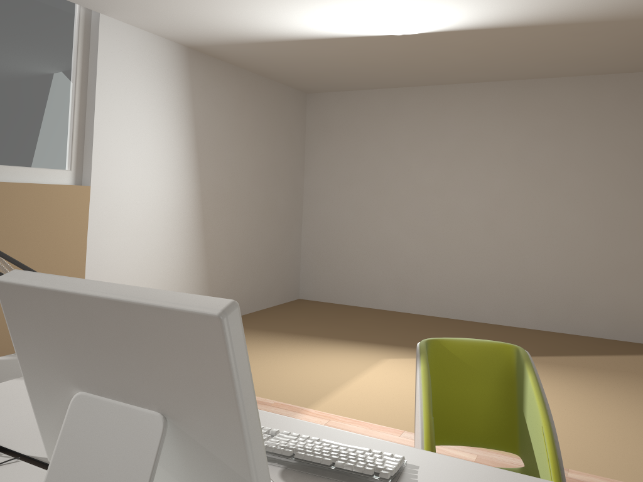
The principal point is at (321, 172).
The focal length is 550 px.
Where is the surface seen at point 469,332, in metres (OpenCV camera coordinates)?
(1.47, 1.59, 5.51)

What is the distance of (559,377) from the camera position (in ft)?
13.6

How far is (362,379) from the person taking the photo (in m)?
3.93

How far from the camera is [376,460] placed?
116 centimetres

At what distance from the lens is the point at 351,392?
365 cm

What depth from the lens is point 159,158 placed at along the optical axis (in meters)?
4.80

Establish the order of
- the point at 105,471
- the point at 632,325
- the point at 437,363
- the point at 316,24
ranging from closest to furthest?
the point at 105,471 < the point at 437,363 < the point at 316,24 < the point at 632,325

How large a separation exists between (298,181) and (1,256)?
577 cm

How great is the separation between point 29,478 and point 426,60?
4.79m

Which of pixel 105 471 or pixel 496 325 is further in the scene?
pixel 496 325

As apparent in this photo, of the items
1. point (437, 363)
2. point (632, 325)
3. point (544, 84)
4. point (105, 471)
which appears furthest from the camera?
point (544, 84)

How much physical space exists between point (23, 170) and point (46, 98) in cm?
55

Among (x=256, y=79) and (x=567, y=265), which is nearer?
(x=567, y=265)

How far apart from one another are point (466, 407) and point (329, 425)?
1534 mm

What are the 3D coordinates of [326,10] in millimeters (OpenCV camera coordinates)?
(34, -1170, 3996)

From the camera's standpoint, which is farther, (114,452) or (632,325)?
(632,325)

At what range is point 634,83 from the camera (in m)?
5.46

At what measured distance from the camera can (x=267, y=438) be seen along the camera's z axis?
4.14ft

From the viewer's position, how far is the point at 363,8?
12.9ft

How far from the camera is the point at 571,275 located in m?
5.61

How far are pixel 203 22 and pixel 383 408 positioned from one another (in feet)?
10.2

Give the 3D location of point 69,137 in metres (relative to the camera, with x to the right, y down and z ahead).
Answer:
(-1.88, -0.26, 4.12)

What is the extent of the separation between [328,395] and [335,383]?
23 cm
